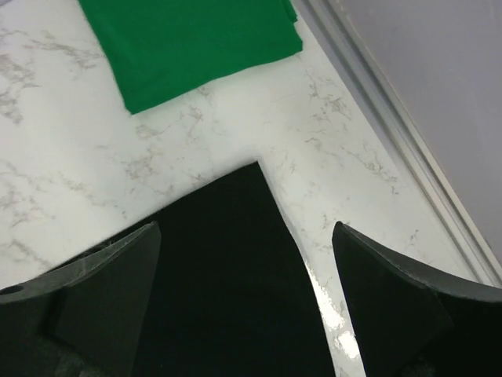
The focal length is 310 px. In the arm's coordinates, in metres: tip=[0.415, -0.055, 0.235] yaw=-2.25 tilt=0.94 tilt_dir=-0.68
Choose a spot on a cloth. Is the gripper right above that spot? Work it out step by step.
Cloth: pixel (166, 47)
Where the gripper would land: (248, 221)
Offset right in the picture ≈ -0.094 m
Offset up in the picture ≈ 0.203 m
Picture right, in the arm's axes = (cos(yaw), sin(yaw)) = (cos(-2.25), sin(-2.25)) = (-0.628, -0.778)
Picture up, in the arm's axes = (-sin(yaw), cos(yaw)) = (0.778, -0.628)
Move = offset right × picture right + offset up × picture up = -0.094 × (-0.628, -0.778) + 0.203 × (0.778, -0.628) = (0.217, -0.054) m
Target = tip + move = (0.415, -0.055) + (0.217, -0.054) = (0.632, -0.109) m
Length of the move = √(0.217² + (-0.054)²) = 0.224 m
Lined up (within 0.02 m)? 0.224 ≥ 0.02, so no
